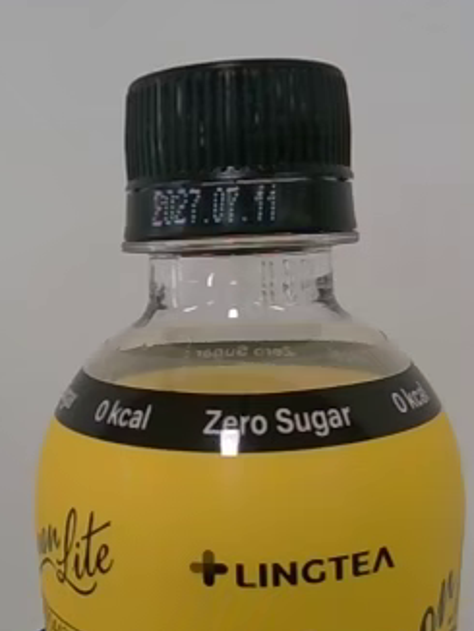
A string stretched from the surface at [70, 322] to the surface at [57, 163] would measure 0.048 m.
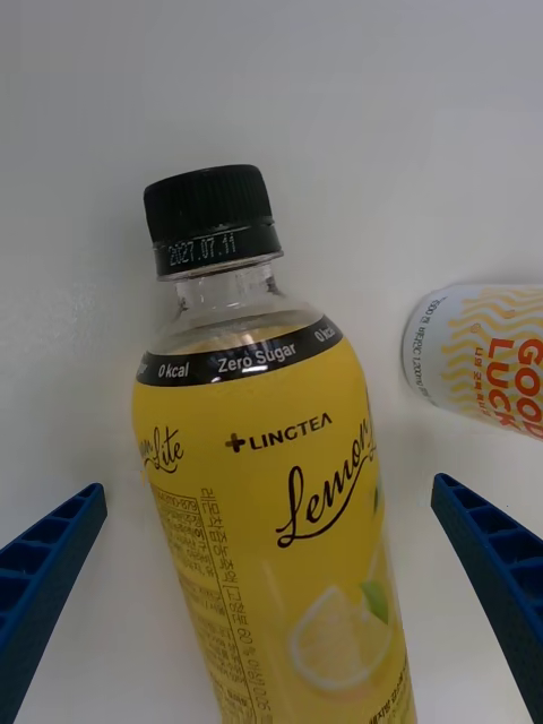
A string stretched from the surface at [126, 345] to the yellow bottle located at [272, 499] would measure 0.072 m.
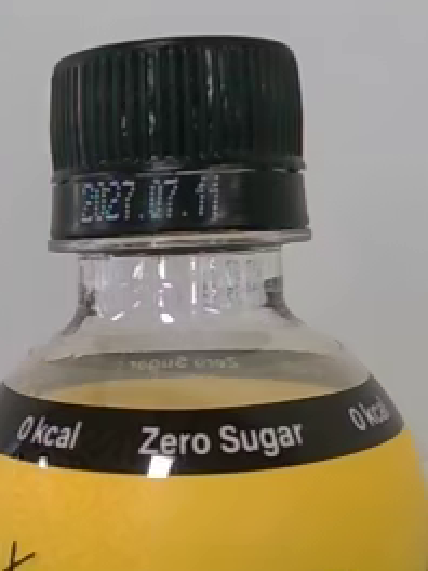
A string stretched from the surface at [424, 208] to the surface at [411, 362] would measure 0.060 m.
